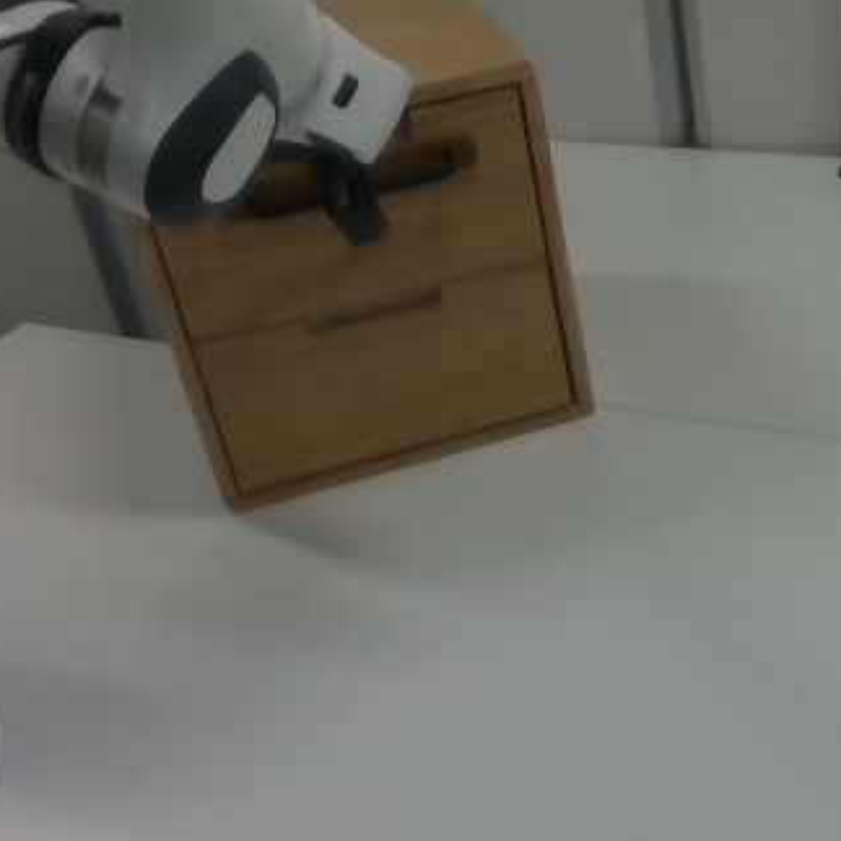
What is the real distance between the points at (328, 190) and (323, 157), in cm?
5.5
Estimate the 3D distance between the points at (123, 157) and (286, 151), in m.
0.193
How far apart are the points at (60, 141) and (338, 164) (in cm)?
23.5
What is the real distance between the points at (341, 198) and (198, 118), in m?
0.207
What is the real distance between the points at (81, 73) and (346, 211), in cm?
24.2
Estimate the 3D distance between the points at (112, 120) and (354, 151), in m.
0.164
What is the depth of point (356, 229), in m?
1.146
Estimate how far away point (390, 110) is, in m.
1.011
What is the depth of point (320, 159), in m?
1.091
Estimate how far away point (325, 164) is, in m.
1.100
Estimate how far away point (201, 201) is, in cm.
92.7
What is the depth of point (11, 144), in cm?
93.4
